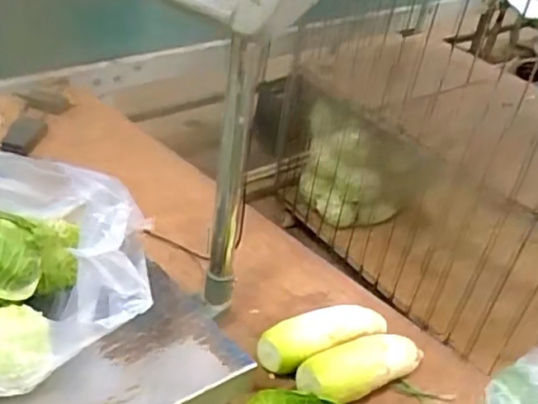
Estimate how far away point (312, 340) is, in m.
0.98
